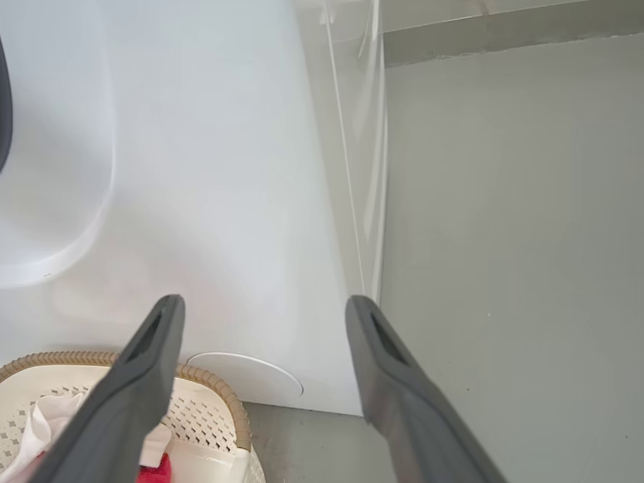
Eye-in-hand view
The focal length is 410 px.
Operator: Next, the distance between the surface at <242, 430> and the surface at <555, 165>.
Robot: Roughly 54.3 cm.
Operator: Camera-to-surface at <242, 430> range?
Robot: Roughly 27.4 cm.
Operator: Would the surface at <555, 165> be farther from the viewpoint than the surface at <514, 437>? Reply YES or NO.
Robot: YES.
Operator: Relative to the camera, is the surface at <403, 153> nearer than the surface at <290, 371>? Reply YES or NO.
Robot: NO.
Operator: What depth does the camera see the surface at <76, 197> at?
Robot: Roughly 23.1 cm.
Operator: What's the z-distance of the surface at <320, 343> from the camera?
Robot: Roughly 29.6 cm.
